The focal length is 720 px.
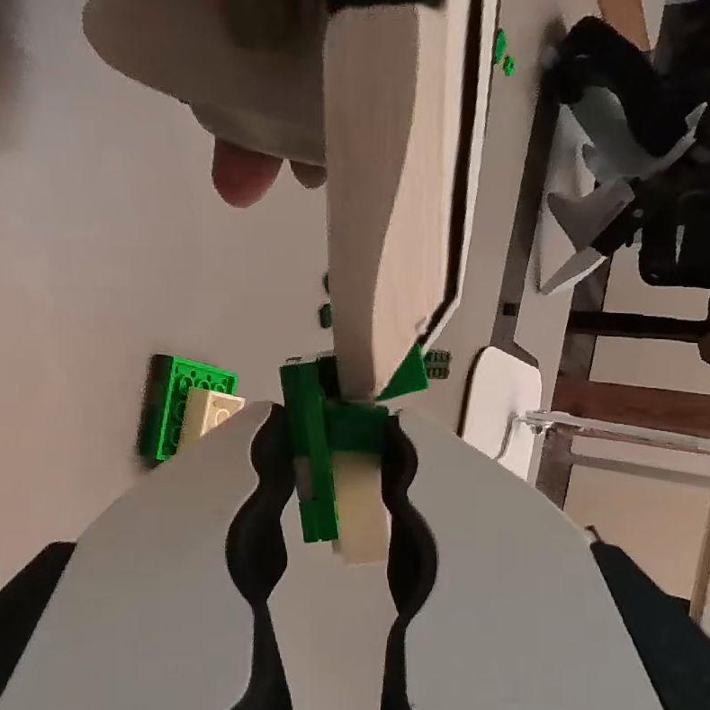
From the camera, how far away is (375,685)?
0.39 metres

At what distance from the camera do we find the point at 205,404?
0.727 feet

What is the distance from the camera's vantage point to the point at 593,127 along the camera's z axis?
537 mm

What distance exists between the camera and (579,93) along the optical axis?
52.1cm

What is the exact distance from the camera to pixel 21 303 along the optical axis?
18.2 cm

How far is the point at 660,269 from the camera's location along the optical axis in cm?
238.4

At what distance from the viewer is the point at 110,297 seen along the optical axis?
206 millimetres

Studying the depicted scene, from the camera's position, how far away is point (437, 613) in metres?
0.08
